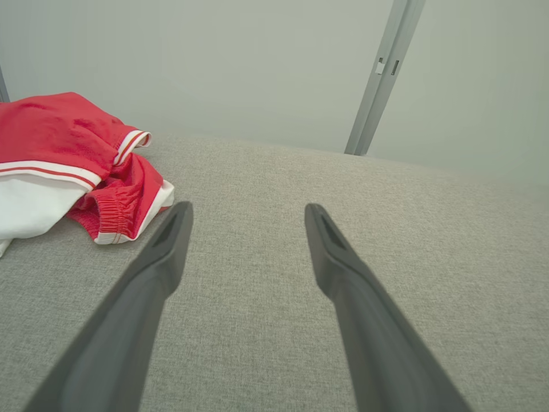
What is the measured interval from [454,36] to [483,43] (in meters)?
0.08

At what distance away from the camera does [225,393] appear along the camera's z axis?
6.83 inches

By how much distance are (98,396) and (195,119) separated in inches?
30.35

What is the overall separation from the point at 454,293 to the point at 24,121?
44.2cm

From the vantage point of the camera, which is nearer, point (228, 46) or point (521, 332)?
point (521, 332)

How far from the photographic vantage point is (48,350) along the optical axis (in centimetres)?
16.5

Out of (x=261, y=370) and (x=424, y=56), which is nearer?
(x=261, y=370)

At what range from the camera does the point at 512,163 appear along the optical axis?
902 millimetres

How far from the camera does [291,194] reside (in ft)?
1.14

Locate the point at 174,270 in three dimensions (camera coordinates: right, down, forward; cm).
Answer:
(-3.0, 1.9, 8.1)

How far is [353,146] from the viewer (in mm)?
836

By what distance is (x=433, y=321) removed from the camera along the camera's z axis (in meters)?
0.24

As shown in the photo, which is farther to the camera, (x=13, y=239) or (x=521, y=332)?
(x=521, y=332)

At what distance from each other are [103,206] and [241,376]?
0.542ft

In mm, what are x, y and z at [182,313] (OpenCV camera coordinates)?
(-69, 80, 203)

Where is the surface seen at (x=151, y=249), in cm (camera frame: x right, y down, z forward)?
(-3.6, 1.3, 7.9)

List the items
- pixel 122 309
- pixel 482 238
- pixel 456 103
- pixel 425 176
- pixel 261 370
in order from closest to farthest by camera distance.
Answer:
1. pixel 122 309
2. pixel 261 370
3. pixel 482 238
4. pixel 425 176
5. pixel 456 103

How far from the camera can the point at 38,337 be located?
16.8cm

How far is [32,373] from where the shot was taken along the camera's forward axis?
153 mm

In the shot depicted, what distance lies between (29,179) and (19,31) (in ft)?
2.21

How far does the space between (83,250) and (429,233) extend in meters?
0.35

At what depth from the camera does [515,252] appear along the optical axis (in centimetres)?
33.6

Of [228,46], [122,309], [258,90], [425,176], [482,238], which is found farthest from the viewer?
[258,90]
